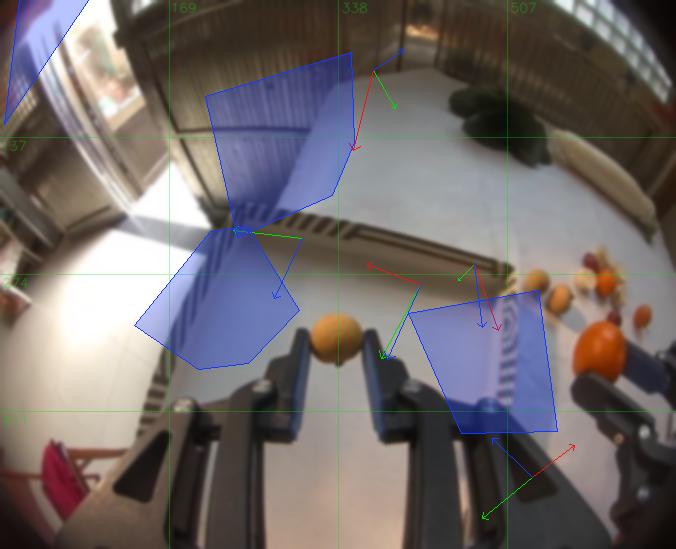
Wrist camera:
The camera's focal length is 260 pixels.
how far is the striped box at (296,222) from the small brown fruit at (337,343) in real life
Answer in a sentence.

I get 116 millimeters.

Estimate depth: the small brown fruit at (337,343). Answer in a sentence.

It's roughly 111 millimeters from the lens.

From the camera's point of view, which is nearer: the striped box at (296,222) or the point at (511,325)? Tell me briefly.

Should be the point at (511,325).

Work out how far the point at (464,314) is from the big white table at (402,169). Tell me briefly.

roughly 168 millimeters

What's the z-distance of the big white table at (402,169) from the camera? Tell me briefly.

Depth: 261 millimeters.

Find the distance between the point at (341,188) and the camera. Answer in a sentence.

The point at (341,188) sits about 249 millimeters away.

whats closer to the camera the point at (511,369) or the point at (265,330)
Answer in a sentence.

It looks like the point at (511,369) is nearer.

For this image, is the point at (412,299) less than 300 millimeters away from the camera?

Yep.

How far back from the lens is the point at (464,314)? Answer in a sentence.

That's 185 millimeters.

